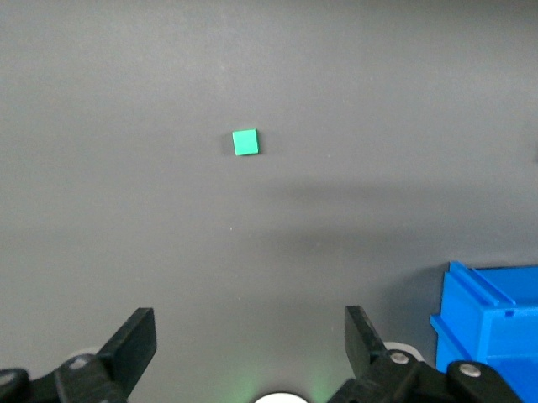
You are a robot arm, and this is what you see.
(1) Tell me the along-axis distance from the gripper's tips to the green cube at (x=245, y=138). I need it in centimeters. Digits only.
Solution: 35.8
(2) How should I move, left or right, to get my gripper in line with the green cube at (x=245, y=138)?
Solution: left
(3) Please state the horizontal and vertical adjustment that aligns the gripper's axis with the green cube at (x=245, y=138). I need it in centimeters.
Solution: left 3.1; up 13.5
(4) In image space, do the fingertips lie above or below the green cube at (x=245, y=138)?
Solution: below
